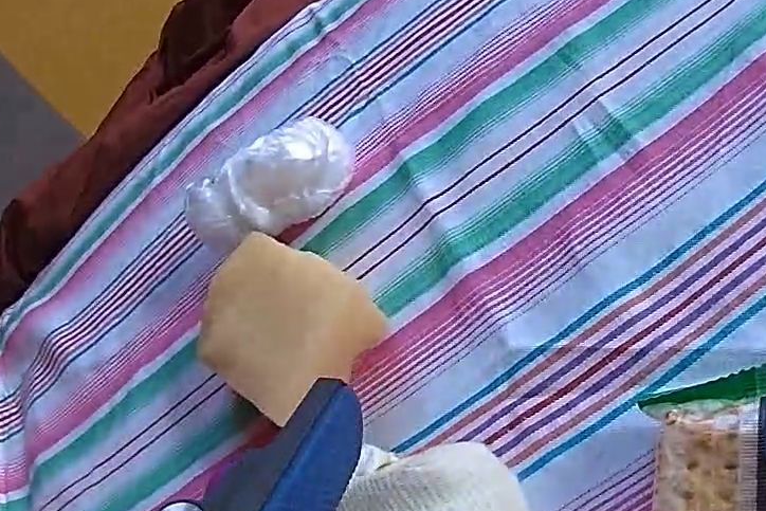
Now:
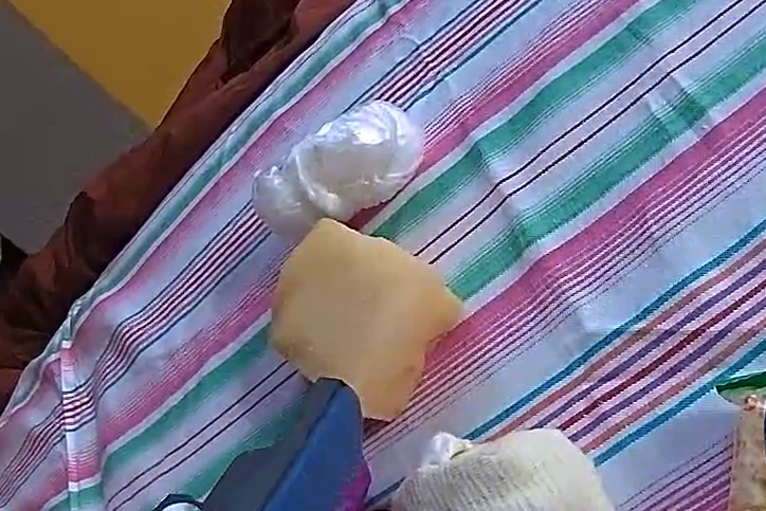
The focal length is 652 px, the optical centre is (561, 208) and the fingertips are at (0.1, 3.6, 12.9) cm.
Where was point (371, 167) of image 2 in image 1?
[302, 182]
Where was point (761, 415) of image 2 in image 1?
[683, 428]
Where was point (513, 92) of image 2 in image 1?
[444, 113]
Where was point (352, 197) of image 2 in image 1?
[283, 212]
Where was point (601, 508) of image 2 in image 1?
out of view
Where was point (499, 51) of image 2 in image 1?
[432, 72]
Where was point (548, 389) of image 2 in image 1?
[472, 405]
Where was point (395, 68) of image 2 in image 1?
[328, 85]
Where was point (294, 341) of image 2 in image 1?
[224, 354]
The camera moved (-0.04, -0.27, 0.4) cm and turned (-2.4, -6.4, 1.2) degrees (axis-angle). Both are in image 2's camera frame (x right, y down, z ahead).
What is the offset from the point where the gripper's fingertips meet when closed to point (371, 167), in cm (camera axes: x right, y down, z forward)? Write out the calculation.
Same point in image 1: (302, 182)
Lens distortion: too large to triangulate
Depth ≈ 24.9 cm
Right of the camera ≈ -7.5 cm
Down from the camera ≈ -1.6 cm
From the fingertips = (right, down, depth) - fingertips = (-7.5, -1.6, 24.9) - (0.1, 3.6, 12.9) = (-7.6, -5.2, 12.0) cm
Is that point where the fingertips would close? no
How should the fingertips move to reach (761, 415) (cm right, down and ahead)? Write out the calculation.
Same point in image 1: (683, 428)
Lens distortion: too large to triangulate
Depth ≈ 14.9 cm
Right of the camera ≈ 4.9 cm
Down from the camera ≈ 5.1 cm
From the fingertips = (right, down, depth) - fingertips = (4.9, 5.1, 14.9) - (0.1, 3.6, 12.9) = (4.8, 1.5, 2.0) cm
Is that point where the fingertips would close? no
